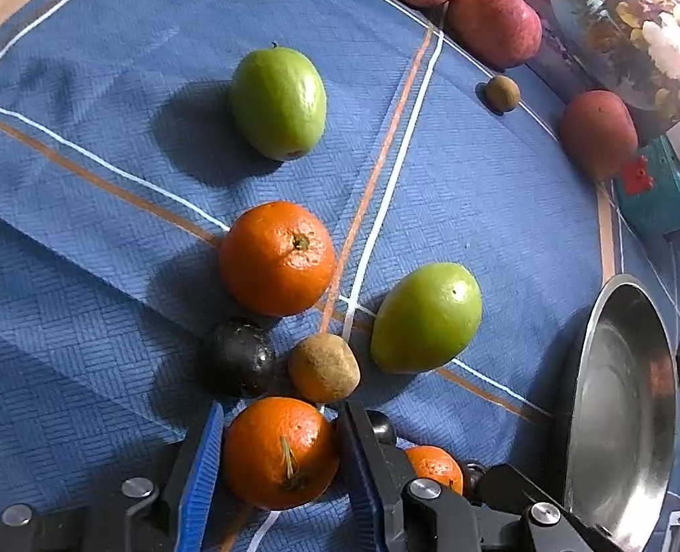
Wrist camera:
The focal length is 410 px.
**Question:** How far does the worktop at (2, 234) lie from the point of view of this shot (millimetres)? Just the number.
**Answer:** 108

**Question:** Now determine: the green fruit at (425, 317) or the dark plum at (237, 359), which is farther from the camera?
**Answer:** green fruit

**Question:** What depth does the camera see the small brown fruit at (324, 369) at (millimetres)? Just the number.
**Answer:** 135

**Question:** From the camera's viewpoint, is the orange at (280, 452) closer in than the spot at (365, 112)?
**Answer:** yes

**Question:** I'd like the distance from the camera to the spot at (148, 310). Report lengths in millimetres. Just the number.
**Answer:** 128

